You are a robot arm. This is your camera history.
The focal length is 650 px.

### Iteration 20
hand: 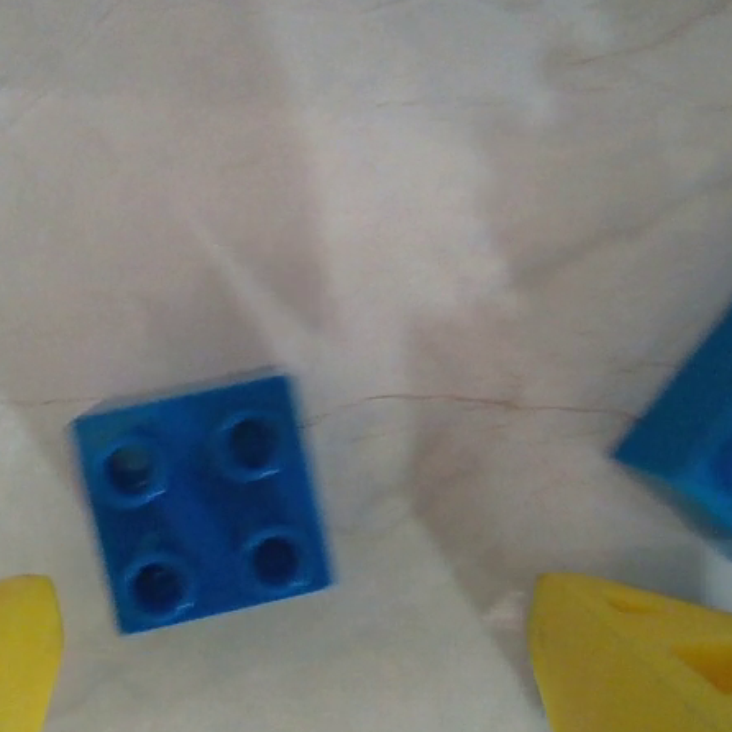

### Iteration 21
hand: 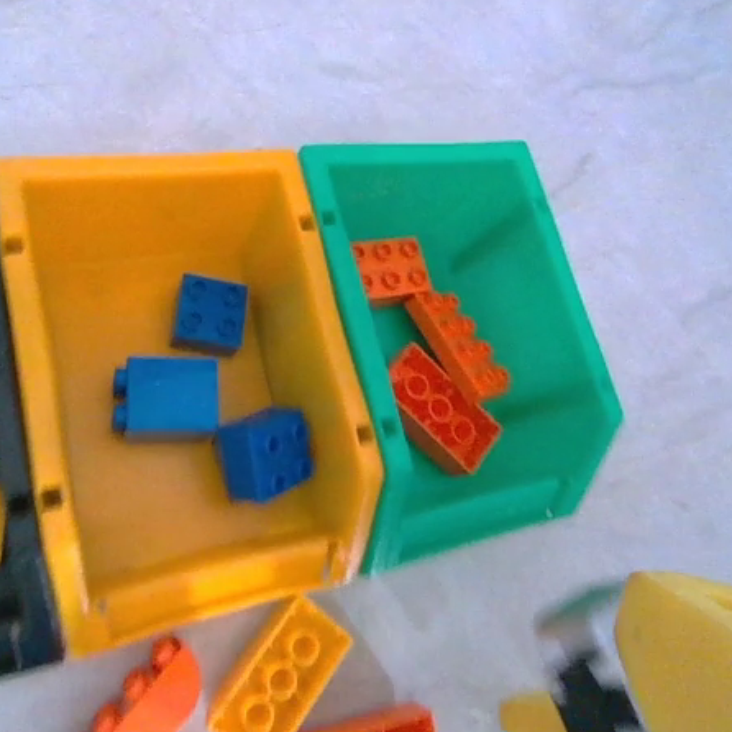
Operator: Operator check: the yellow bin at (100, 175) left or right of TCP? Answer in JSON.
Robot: {"result": "left"}
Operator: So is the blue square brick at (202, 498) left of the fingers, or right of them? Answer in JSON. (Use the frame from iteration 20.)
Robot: {"result": "left"}
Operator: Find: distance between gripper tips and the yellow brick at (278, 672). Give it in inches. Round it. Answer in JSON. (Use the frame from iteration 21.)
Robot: {"result_in": 8}
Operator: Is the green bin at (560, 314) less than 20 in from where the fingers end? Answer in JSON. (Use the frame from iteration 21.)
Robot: {"result": true}
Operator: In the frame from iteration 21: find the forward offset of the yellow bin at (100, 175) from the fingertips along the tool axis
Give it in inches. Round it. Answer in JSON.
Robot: {"result_in": 7}
